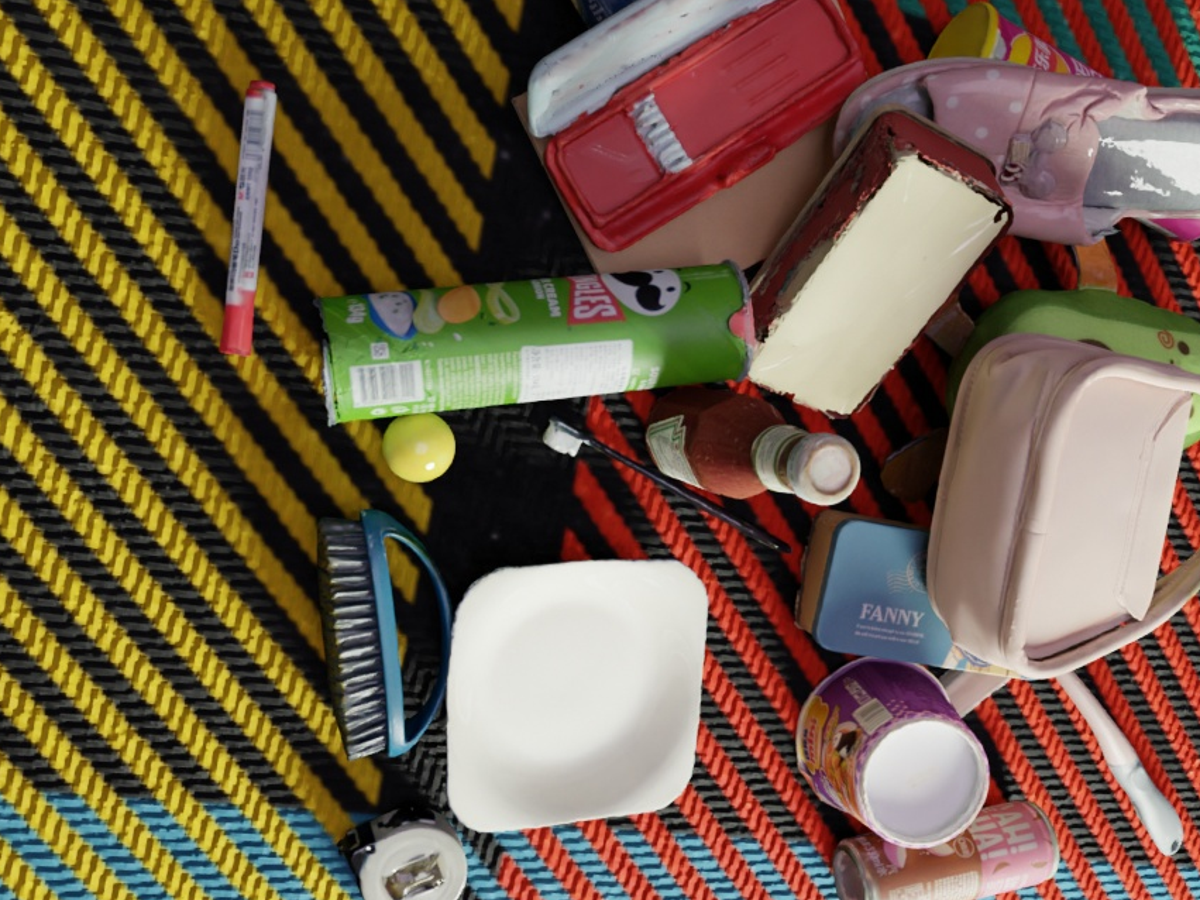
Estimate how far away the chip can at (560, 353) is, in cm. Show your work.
Edges: (322, 362), (748, 320)
True size across the line of sight ≈ 23.8 cm
Size in pixels = sqrt((748 - 322)^2 + (362 - 320)^2) = 428 px
Focal length ≈ 1290 px
Distance from the camera = focal length * true size / size in pixels = 1290 * 23.8 / 428 = 71.7 cm
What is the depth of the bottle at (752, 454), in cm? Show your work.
Edges: (646, 423), (859, 477)
True size across the line of sight ≈ 12.0 cm
Size in pixels = sqrt((859 - 646)^2 + (477 - 423)^2) = 220 px
Distance from the camera = focal length * true size / size in pixels = 1290 * 12.0 / 220 = 70.4 cm
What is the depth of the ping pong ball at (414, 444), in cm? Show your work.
Edges: (381, 448), (455, 448)
True size across the line of sight ≈ 4.2 cm
Size in pixels = 455 - 381 = 74 px
Distance from the camera = focal length * true size / size in pixels = 1290 * 4.2 / 74 = 73.2 cm
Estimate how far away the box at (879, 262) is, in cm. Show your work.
Edges: (963, 143), (763, 388)
True size across the line of sight ≈ 18.1 cm
Size in pixels = sqrt((963 - 763)^2 + (388 - 143)^2) = 316 px
Distance from the camera = focal length * true size / size in pixels = 1290 * 18.1 / 316 = 73.9 cm
